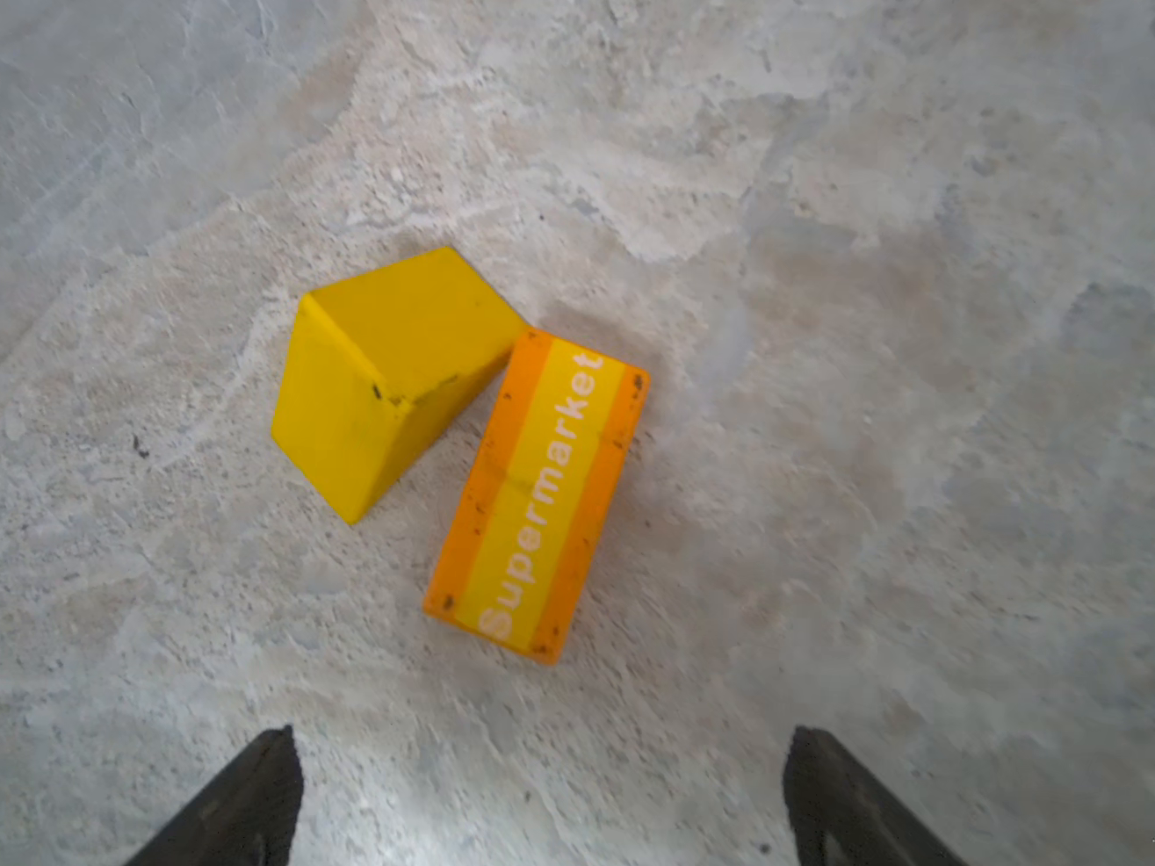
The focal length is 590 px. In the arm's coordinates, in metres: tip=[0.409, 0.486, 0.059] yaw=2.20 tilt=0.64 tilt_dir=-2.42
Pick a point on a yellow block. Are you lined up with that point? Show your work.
Yellow block: pixel (382, 380)
Going straight down, the gripper lands at: (541, 712)
Gap right in the picture: about -0.026 m
Gap up in the picture: about 0.059 m
Picture right, in the arm's axes = (cos(yaw), sin(yaw)) = (cos(2.20), sin(2.20)) = (-0.589, 0.808)
Picture up, in the arm's axes = (-sin(yaw), cos(yaw)) = (-0.808, -0.589)
Move = gap right * picture right + gap up * picture up = -0.026 * (-0.589, 0.808) + 0.059 * (-0.808, -0.589) = (-0.032, -0.056) m
New position = tip + move = (0.409, 0.486) + (-0.032, -0.056) = (0.377, 0.430) m
Length of the move = sqrt((-0.032)^2 + (-0.056)^2) = 0.064 m
Lined up (within 0.02 m)? 0.064 >= 0.02, so no
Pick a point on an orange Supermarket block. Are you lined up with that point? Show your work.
Orange Supermarket block: pixel (538, 499)
Going straight down, the gripper lands at: (541, 712)
Gap right in the picture: about 0.001 m
Gap up in the picture: about 0.040 m
Picture right, in the arm's axes = (cos(yaw), sin(yaw)) = (cos(2.20), sin(2.20)) = (-0.589, 0.808)
Picture up, in the arm's axes = (-sin(yaw), cos(yaw)) = (-0.808, -0.589)
Move = gap right * picture right + gap up * picture up = 0.001 * (-0.589, 0.808) + 0.040 * (-0.808, -0.589) = (-0.033, -0.023) m
New position = tip + move = (0.409, 0.486) + (-0.033, -0.023) = (0.376, 0.463) m
Length of the move = sqrt((-0.033)^2 + (-0.023)^2) = 0.040 m
Lined up (within 0.02 m)? 0.040 >= 0.02, so no
